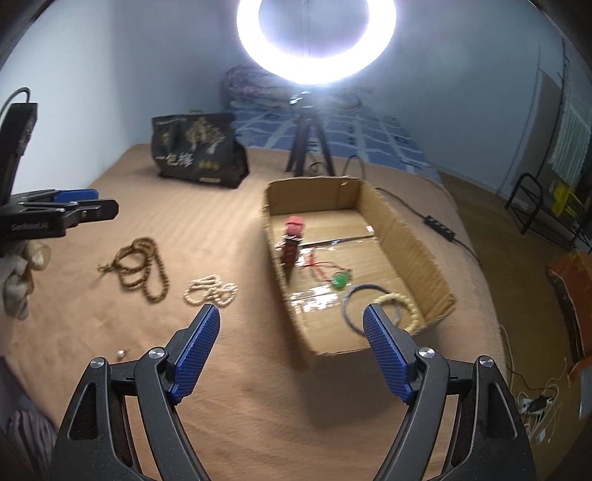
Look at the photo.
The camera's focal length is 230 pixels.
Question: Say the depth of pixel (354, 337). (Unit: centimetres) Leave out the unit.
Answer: 22.3

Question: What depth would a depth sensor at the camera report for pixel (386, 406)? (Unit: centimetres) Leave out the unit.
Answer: 17.3

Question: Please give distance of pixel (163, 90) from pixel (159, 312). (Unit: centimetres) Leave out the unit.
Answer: 84.3

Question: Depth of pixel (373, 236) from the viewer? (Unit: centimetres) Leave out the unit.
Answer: 33.9

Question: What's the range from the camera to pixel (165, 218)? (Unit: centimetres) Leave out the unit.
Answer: 35.8

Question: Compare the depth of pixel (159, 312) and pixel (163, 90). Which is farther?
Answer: pixel (163, 90)

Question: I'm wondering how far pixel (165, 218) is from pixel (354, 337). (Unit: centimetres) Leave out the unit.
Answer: 35.1

